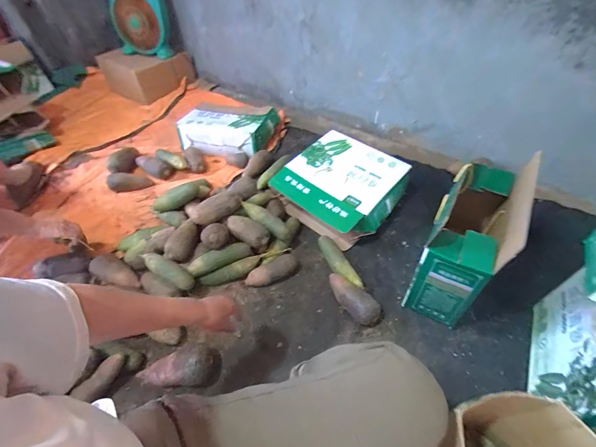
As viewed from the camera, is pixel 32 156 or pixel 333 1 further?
pixel 32 156

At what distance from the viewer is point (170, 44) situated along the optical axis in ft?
4.868

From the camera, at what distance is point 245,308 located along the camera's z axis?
2.823 feet

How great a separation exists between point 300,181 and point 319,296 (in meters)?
0.389

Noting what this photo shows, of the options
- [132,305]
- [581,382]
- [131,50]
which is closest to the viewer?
[132,305]

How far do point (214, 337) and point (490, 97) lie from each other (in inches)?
44.63

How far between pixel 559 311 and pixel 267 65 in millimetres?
1416

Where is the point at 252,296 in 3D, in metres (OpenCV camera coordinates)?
(-0.130, 0.208, 0.884)

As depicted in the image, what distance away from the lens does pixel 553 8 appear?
80.0 cm

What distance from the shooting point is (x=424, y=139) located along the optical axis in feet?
4.098

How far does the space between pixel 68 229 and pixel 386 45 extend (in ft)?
3.826

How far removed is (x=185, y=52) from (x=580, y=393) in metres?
1.864

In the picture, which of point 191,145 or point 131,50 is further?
point 131,50

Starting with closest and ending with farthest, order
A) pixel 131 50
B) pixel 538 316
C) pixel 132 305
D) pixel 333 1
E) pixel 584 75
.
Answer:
pixel 132 305 → pixel 538 316 → pixel 584 75 → pixel 333 1 → pixel 131 50

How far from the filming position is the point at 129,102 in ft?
4.854

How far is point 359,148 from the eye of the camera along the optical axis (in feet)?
3.542

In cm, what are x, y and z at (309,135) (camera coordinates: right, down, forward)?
(5.2, -40.3, 141.8)

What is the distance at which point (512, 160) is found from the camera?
106.9 cm

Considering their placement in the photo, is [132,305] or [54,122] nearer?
[132,305]

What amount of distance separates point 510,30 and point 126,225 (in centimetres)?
132.4

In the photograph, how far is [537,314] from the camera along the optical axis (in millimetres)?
787

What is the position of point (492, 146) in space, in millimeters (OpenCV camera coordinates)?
(688, -272, 1087)

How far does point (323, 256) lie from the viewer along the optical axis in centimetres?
98.2
